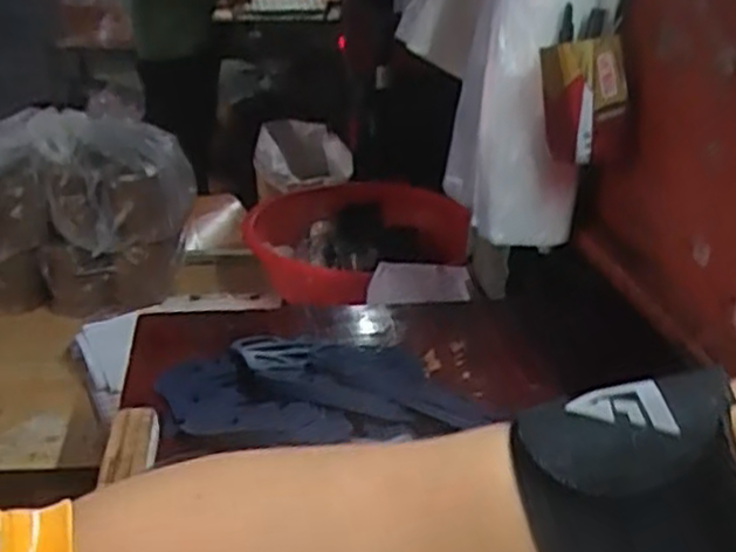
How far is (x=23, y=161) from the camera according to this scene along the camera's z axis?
120.4 cm

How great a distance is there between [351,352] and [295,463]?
1.973ft

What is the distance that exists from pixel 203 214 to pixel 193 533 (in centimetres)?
215.0

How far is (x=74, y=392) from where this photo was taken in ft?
3.91

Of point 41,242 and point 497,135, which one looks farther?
point 41,242

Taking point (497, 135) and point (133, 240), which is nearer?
point (497, 135)

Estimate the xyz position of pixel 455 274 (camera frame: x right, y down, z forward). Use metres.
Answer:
(0.128, -0.003, 1.234)

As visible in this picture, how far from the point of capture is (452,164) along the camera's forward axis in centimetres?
100.3

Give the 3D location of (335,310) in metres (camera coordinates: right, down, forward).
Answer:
(-0.036, 0.038, 0.930)

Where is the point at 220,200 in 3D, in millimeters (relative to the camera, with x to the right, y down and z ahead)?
(-399, -204, 2288)

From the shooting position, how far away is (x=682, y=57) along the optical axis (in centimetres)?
67.0

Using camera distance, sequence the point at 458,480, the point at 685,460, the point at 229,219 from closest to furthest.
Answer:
the point at 685,460 < the point at 458,480 < the point at 229,219

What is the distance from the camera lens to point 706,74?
0.64 meters

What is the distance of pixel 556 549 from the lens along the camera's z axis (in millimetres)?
206

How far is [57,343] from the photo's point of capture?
4.112ft

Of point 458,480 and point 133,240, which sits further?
point 133,240

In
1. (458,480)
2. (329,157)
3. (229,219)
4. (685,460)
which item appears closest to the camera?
(685,460)

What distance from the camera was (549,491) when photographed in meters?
0.21

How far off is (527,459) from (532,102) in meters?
0.64

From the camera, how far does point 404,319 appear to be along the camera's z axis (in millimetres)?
960

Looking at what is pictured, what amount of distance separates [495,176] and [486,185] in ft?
0.09

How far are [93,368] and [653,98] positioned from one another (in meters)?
0.81

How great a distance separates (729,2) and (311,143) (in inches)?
93.40
